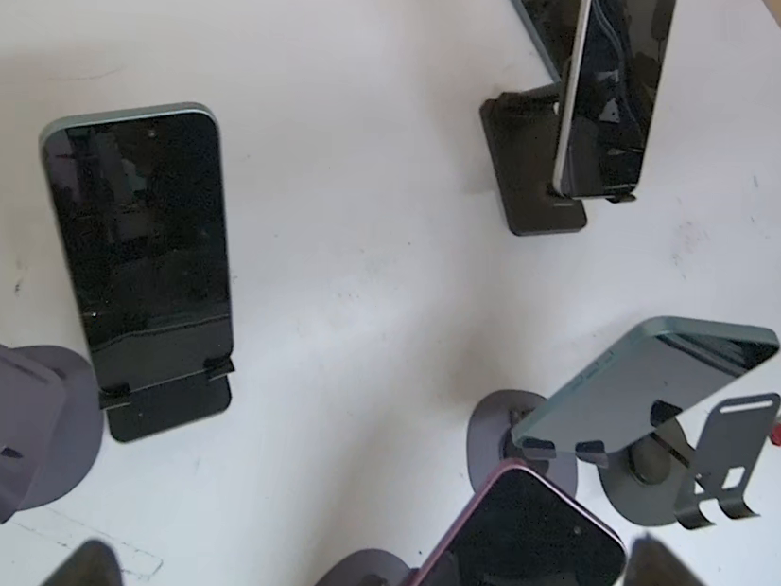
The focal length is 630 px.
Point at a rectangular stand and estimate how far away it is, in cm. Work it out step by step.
Location: (520, 118)
Edge pixels: (518, 93), (546, 233)
Apparent size = sqrt((546 - 518)^2 + (233 - 93)^2) = 143 px
Real size: about 11.2 cm
Depth = focal length * real size / apparent size = 630 * 11.2 / 143 = 49.3 cm
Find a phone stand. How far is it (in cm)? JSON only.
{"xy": [9, 407], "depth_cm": 27.4}
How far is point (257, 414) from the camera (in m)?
0.390
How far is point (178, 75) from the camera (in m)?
0.464
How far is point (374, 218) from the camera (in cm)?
46.6
